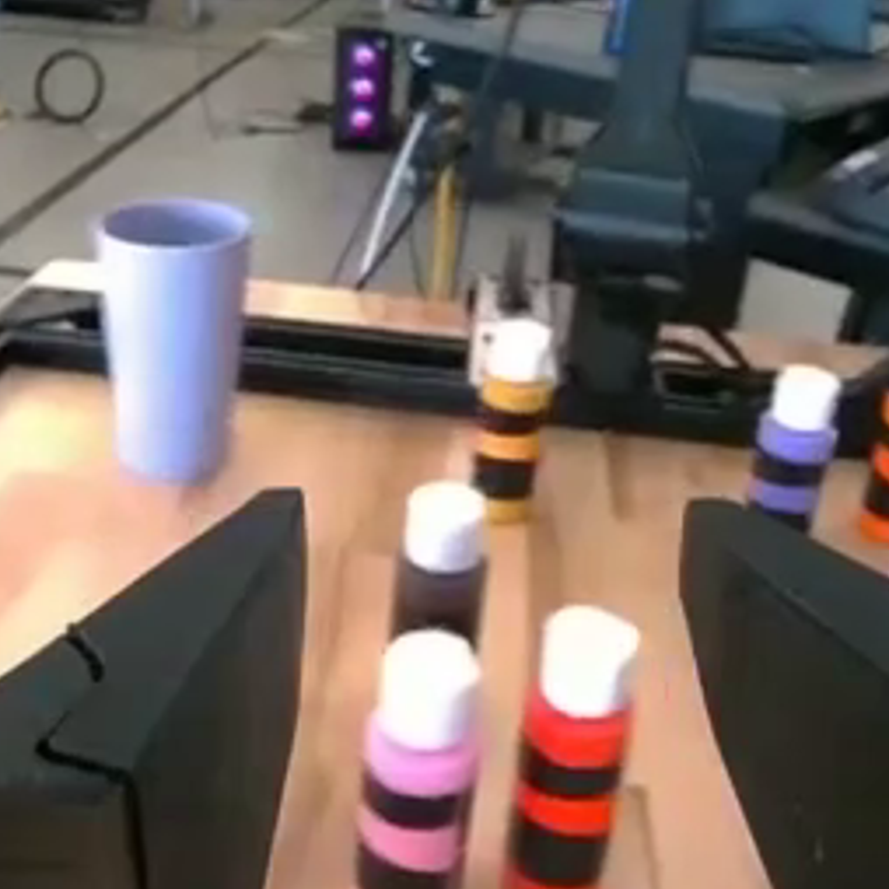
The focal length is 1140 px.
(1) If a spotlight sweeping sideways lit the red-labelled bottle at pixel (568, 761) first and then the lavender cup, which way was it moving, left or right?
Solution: Left
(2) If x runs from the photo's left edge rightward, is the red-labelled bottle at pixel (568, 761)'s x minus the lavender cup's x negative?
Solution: No
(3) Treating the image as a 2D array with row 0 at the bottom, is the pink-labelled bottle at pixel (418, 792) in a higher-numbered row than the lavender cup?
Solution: No
